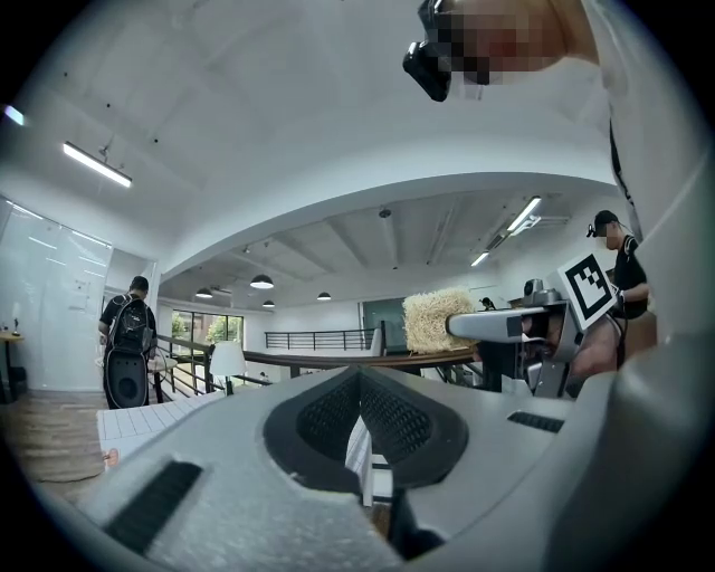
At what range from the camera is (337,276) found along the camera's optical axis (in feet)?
23.272

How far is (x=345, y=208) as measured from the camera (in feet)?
4.452

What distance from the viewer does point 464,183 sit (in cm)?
106.2

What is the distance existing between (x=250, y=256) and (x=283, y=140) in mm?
4016

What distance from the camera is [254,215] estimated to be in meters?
1.493

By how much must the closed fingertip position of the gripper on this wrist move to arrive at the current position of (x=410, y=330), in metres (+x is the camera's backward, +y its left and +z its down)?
(-0.085, -0.055, 0.002)

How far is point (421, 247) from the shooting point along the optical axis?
533.2 centimetres

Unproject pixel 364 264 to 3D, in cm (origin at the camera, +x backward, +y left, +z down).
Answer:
(-652.5, -26.0, -77.7)

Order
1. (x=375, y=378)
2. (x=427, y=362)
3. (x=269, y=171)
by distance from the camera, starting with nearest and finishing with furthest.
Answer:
(x=375, y=378) → (x=427, y=362) → (x=269, y=171)

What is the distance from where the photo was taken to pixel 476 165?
96.4 cm

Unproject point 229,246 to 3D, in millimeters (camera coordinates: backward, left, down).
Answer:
(-1705, 1527, -450)

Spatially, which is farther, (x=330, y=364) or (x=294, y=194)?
(x=294, y=194)

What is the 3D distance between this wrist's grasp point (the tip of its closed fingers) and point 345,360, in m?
1.022

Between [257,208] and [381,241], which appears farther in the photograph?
[381,241]

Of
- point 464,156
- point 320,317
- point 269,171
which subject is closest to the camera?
point 464,156

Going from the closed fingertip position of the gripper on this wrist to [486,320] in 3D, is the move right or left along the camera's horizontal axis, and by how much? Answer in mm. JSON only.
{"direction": "right", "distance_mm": 122}

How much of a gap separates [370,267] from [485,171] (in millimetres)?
5879

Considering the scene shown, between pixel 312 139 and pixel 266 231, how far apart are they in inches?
46.90

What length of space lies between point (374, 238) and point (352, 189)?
3.775 m

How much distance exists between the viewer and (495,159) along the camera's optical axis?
0.928 meters

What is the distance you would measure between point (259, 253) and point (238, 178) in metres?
3.214

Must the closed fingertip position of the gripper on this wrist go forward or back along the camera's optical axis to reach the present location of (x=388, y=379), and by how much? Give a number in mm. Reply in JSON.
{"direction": "back", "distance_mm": 21}

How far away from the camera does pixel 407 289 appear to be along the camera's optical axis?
21.289ft

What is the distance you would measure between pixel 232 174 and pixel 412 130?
8.246ft

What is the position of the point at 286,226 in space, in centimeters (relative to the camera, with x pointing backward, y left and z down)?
(-151.9, 69.2, -56.2)

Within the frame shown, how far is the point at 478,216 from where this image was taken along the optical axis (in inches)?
139.37

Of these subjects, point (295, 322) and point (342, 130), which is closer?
point (342, 130)
